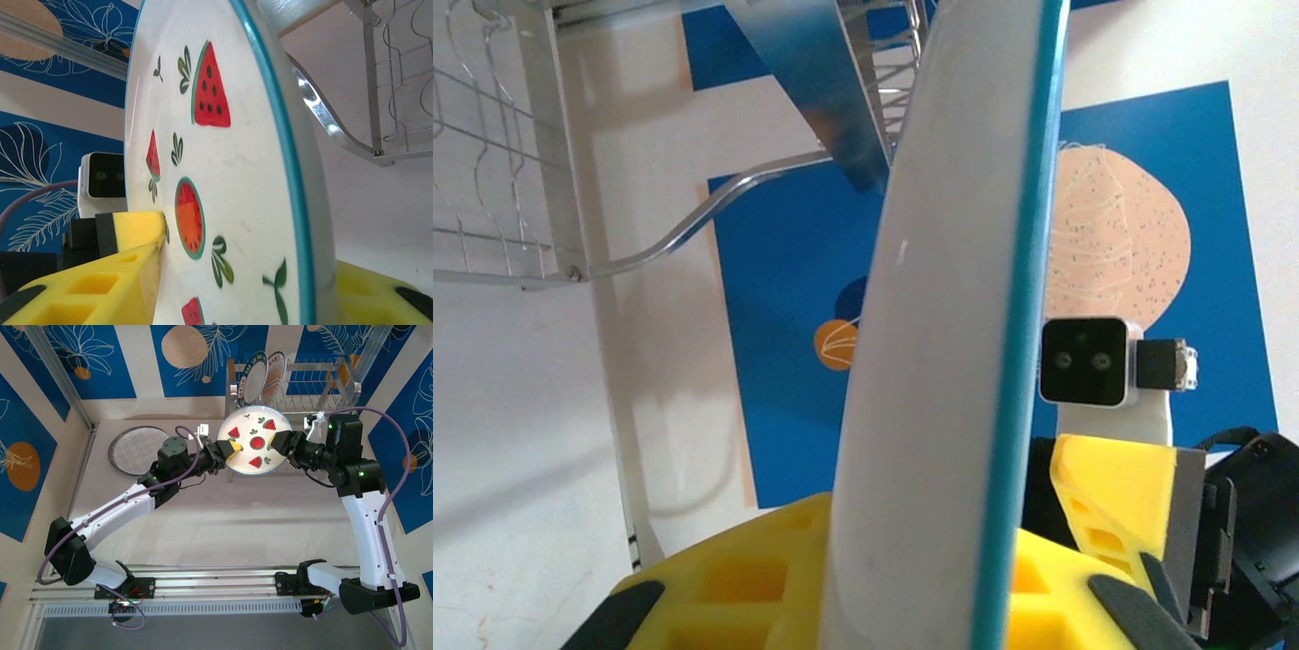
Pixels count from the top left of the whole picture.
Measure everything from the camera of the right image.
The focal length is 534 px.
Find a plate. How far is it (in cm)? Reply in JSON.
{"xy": [947, 339], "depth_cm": 5.6}
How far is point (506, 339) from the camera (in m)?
0.47
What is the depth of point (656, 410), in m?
0.68
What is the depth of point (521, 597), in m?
0.44
